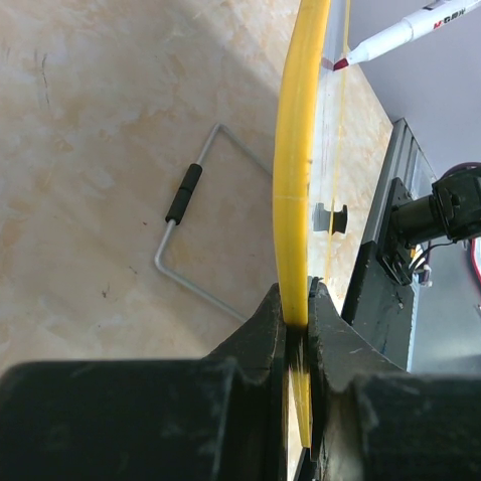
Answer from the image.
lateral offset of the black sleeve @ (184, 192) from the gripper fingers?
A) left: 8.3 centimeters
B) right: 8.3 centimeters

A

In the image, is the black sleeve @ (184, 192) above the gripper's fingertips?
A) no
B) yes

B

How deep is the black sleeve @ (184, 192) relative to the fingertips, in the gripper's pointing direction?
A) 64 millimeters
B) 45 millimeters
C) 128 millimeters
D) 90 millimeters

C

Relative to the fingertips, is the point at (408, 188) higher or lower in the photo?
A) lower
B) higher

B

